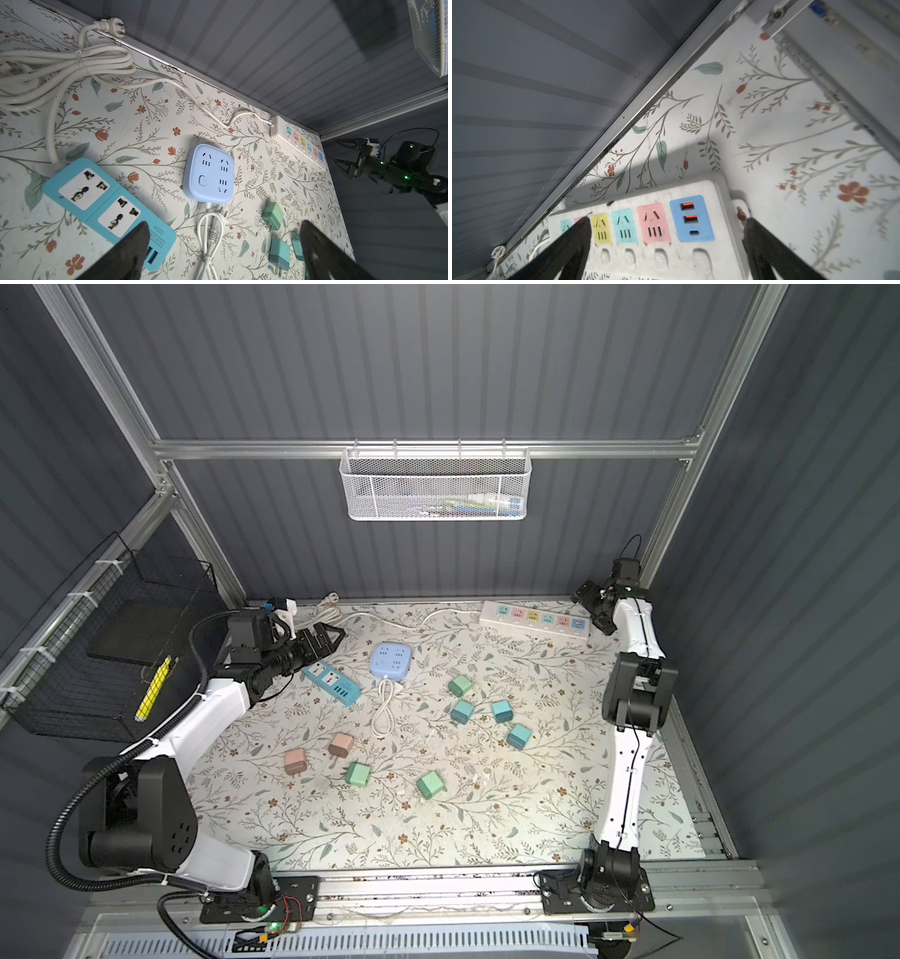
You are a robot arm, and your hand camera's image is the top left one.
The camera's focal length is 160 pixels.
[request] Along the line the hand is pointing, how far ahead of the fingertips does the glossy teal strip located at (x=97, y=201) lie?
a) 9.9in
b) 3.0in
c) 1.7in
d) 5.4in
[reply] b
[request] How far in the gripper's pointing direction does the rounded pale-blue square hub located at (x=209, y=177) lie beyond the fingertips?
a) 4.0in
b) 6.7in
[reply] b
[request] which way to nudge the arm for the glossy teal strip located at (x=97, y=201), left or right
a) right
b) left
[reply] b
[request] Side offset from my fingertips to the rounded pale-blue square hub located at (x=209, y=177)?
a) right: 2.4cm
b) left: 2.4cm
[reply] b
